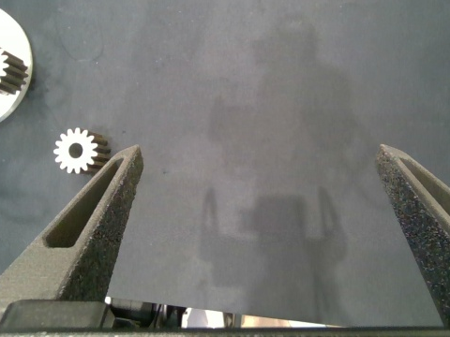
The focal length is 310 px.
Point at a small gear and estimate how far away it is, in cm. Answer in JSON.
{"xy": [82, 151], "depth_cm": 28.7}
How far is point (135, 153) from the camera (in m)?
0.120
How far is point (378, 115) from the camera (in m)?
0.276
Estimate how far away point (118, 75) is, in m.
0.304
